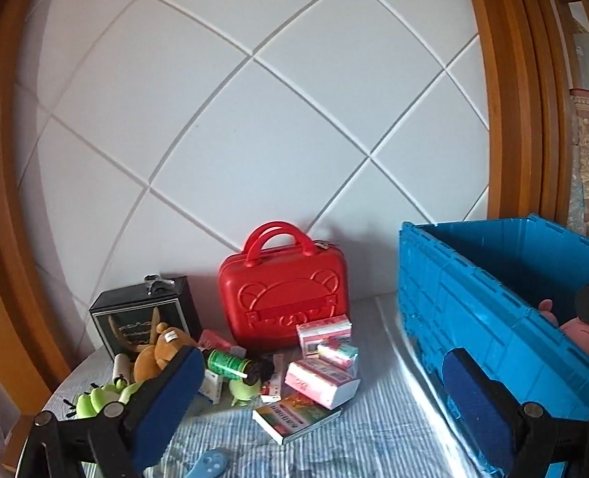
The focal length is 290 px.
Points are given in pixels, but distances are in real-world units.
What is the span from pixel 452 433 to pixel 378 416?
14.2cm

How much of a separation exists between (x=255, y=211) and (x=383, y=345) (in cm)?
45.4

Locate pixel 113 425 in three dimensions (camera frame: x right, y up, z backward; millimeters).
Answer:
(-53, -51, -58)

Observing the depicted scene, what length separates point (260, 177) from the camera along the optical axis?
70.5 cm

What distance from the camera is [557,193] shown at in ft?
2.51

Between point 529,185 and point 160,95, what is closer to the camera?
point 160,95

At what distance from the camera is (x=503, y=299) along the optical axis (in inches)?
10.12

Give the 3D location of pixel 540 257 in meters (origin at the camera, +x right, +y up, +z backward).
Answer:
(0.588, -0.030, -0.511)

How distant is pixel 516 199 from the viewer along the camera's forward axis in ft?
2.47

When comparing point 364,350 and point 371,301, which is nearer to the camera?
point 364,350

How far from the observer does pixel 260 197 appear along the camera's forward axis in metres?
0.72

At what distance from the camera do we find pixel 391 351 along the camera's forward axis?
601mm

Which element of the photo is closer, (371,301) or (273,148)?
(273,148)

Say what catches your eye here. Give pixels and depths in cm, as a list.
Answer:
- blue crate (486, 323): 27.2 cm

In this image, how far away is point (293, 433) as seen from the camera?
380 millimetres

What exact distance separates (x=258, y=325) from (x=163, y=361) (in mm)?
224

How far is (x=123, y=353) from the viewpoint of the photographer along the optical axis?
24.66 inches

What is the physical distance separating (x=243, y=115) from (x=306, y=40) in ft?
0.85
